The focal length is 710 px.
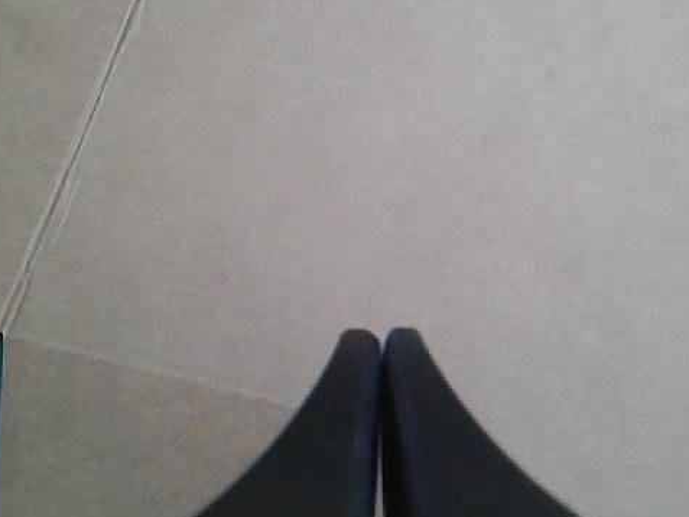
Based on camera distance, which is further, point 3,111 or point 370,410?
point 3,111

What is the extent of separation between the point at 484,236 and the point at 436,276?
0.027 meters

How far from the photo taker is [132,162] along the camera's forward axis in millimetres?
295

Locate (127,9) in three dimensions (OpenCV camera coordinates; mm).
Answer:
(-95, -109, 308)

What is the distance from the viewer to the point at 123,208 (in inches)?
11.45

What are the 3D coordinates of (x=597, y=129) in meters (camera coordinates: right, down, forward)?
(0.113, -0.058, 0.312)

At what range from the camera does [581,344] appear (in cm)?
29.2

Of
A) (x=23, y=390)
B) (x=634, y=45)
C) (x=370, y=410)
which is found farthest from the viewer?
(x=634, y=45)

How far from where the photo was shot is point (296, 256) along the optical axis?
291mm

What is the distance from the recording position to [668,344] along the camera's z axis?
294 millimetres

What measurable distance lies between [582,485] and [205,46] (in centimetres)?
23.6

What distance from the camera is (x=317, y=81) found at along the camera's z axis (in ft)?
1.011

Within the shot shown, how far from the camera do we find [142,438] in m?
0.274

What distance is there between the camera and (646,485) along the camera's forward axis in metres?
0.282

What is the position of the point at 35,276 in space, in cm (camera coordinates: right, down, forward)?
(-11.9, 0.6, 28.3)

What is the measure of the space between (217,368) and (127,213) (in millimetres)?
72

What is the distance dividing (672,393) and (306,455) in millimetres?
249

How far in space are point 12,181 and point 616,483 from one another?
0.264 meters

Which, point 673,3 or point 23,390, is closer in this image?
point 23,390

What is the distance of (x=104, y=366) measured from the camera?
278mm

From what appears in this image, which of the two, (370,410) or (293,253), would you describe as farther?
(293,253)

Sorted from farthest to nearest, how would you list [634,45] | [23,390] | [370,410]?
[634,45], [23,390], [370,410]

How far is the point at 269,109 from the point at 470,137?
88 millimetres
